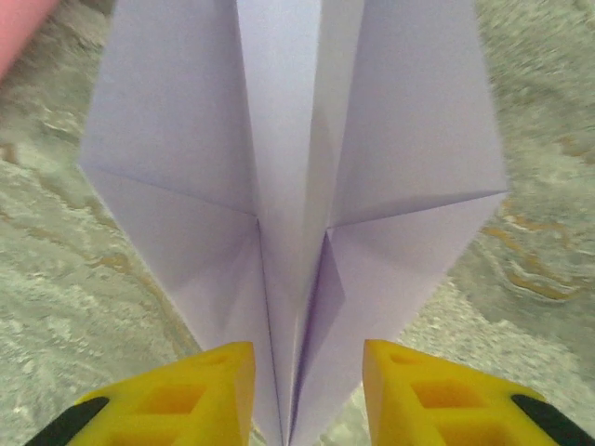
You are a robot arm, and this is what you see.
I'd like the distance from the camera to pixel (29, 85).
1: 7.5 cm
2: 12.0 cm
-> 2
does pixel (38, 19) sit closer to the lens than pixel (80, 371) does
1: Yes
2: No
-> 1
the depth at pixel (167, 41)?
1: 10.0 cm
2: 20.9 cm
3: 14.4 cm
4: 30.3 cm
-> 1
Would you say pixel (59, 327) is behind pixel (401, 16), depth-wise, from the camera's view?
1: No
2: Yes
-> 2
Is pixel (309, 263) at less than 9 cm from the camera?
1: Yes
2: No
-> 2
